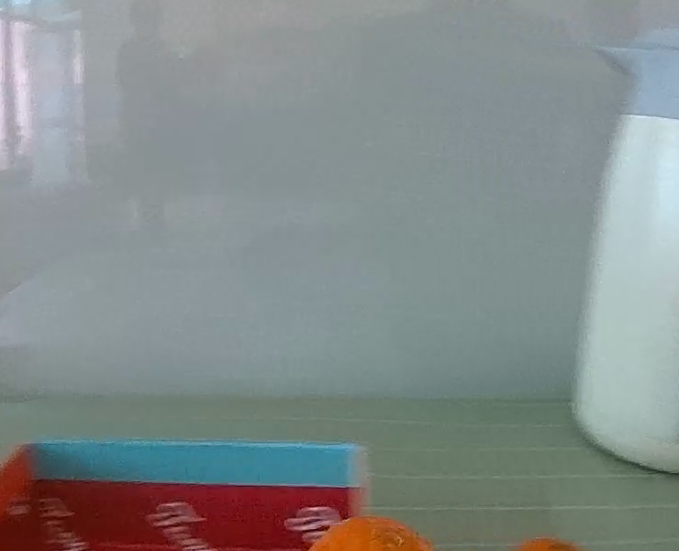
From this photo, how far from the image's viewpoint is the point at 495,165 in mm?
470

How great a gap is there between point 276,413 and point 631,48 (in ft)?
1.093

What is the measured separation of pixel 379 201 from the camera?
0.484 m

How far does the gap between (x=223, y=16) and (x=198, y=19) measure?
0.060ft

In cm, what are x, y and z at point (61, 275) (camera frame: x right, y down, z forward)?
(-21.8, -0.8, 51.6)

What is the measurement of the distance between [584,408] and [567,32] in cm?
26.1

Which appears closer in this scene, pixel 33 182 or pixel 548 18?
pixel 548 18

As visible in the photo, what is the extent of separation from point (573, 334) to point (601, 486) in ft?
0.495

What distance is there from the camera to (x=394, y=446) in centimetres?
41.6

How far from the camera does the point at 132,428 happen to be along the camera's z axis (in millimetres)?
454

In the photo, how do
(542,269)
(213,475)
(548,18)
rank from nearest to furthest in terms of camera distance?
(213,475)
(548,18)
(542,269)

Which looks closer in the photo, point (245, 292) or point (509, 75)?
point (509, 75)

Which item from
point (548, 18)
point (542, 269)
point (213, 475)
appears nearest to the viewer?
point (213, 475)

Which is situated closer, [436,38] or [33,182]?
[436,38]

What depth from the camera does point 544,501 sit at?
348mm

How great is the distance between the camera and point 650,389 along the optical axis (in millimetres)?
365

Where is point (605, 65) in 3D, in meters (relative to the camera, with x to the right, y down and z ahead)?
(0.181, -0.157, 0.447)

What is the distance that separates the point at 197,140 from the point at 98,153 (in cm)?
7.9

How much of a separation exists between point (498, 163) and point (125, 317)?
0.981ft

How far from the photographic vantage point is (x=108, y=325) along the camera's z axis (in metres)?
0.520

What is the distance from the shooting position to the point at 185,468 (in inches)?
11.93

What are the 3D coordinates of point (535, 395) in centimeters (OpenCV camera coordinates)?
(14.8, 8.8, 50.1)

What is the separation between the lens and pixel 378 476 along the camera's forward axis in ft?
1.250
